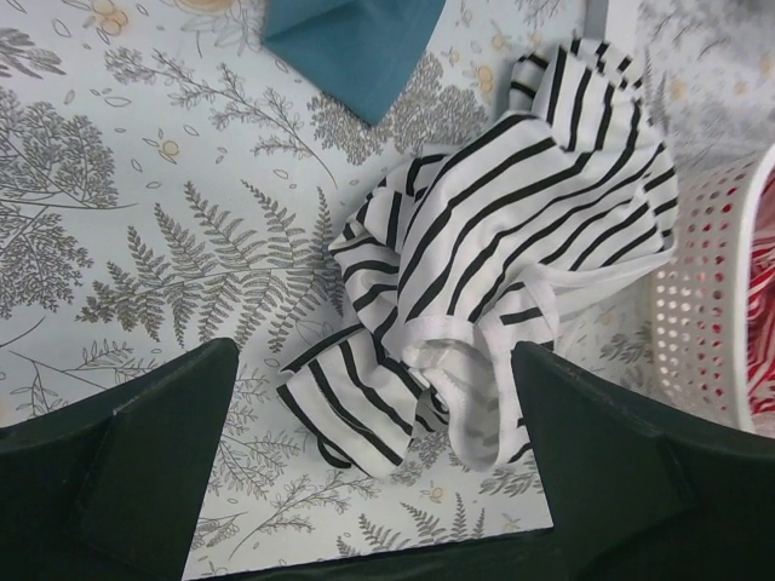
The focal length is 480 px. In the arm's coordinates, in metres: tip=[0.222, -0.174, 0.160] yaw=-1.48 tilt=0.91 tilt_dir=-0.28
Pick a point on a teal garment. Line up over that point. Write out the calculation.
Teal garment: pixel (359, 49)
Spot straight below the gripper: (276, 314)
Offset right in the image ≈ 0.044 m
Offset up in the image ≈ 0.153 m
Image right, in the arm's axes = (cos(yaw), sin(yaw)) = (cos(-1.48), sin(-1.48)) = (0.091, -0.996)
Image up, in the arm's axes = (-sin(yaw), cos(yaw)) = (0.996, 0.091)
Move = offset right · image right + offset up · image up = 0.044 · (0.091, -0.996) + 0.153 · (0.996, 0.091) = (0.156, -0.030) m
Target = tip + move = (0.222, -0.174) + (0.156, -0.030) = (0.378, -0.204) m
Distance to move = √(0.156² + (-0.030)²) = 0.159 m
Lined up to begin with (within 0.02 m)? 0.159 ≥ 0.02, so no
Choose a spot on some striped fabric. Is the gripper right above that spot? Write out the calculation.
Striped fabric: pixel (482, 242)
Spot straight below the gripper: (276, 314)
Offset right in the image ≈ 0.092 m
Offset up in the image ≈ 0.040 m
Image right, in the arm's axes = (cos(yaw), sin(yaw)) = (cos(-1.48), sin(-1.48)) = (0.091, -0.996)
Image up, in the arm's axes = (-sin(yaw), cos(yaw)) = (0.996, 0.091)
Move = offset right · image right + offset up · image up = 0.092 · (0.091, -0.996) + 0.040 · (0.996, 0.091) = (0.048, -0.088) m
Target = tip + move = (0.222, -0.174) + (0.048, -0.088) = (0.270, -0.262) m
Distance to move = √(0.048² + (-0.088)²) = 0.100 m
Lined up (within 0.02 m)? 0.100 ≥ 0.02, so no
